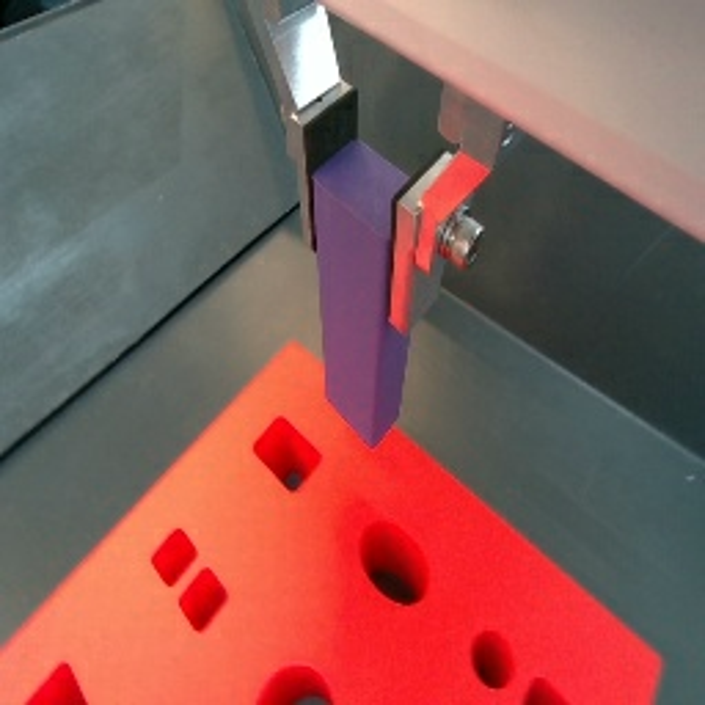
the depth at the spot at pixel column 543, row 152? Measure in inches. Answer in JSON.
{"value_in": 11.2}
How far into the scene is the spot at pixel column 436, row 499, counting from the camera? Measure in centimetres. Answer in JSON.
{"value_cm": 22.5}
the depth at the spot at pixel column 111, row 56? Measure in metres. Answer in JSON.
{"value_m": 0.374}
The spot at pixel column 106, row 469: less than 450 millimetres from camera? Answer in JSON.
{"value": true}
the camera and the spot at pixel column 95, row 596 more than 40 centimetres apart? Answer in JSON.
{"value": false}
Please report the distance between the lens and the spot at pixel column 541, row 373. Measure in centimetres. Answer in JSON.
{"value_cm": 32.4}
